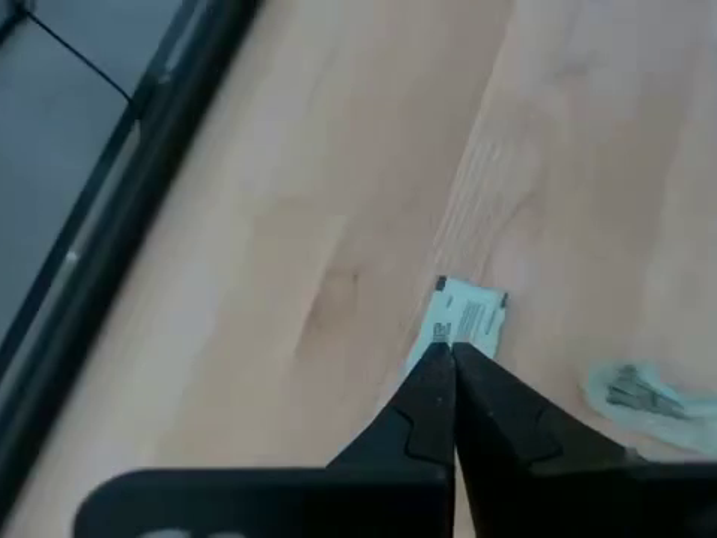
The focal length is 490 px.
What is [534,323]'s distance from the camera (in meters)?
0.202

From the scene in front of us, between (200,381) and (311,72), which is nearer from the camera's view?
(200,381)

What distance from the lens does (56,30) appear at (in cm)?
188.2

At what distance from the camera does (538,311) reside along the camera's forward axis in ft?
0.665

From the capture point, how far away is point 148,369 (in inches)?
10.11

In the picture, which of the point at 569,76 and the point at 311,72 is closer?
the point at 569,76

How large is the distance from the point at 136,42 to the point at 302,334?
1836 mm

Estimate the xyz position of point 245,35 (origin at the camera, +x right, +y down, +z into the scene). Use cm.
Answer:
(-7.0, -14.7, 31.1)

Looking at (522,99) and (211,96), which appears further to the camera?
(211,96)

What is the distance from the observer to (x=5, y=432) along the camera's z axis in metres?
0.253

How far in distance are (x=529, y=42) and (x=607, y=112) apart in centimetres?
5.8

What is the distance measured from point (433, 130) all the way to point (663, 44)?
118 mm

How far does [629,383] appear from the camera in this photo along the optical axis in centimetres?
18.2

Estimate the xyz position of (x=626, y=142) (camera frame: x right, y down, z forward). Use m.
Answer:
(0.124, -0.058, 0.213)

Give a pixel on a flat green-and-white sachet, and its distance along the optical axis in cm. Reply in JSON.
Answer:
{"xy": [460, 317], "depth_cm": 21.1}

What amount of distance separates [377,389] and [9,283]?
5.562 ft

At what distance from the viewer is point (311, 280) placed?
243 mm

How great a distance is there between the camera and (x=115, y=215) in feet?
0.902
